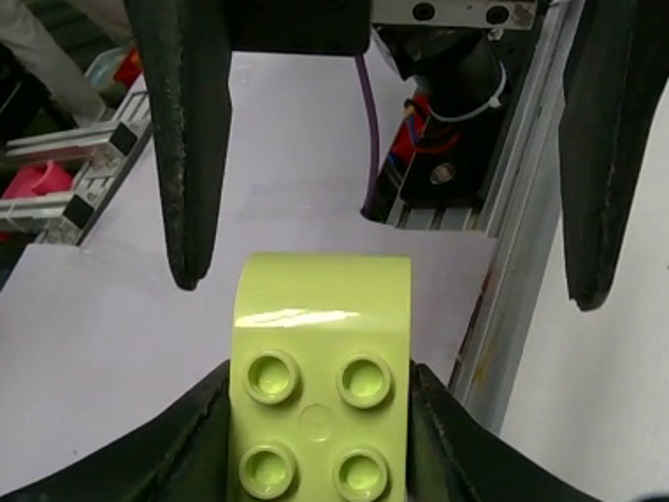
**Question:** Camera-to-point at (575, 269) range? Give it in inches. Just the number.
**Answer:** 5.9

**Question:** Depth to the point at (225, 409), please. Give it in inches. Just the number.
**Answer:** 4.7

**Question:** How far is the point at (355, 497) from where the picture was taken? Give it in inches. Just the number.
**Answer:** 4.5

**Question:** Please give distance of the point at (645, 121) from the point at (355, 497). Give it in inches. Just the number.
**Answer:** 3.6

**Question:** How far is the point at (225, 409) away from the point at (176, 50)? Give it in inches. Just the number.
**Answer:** 2.8

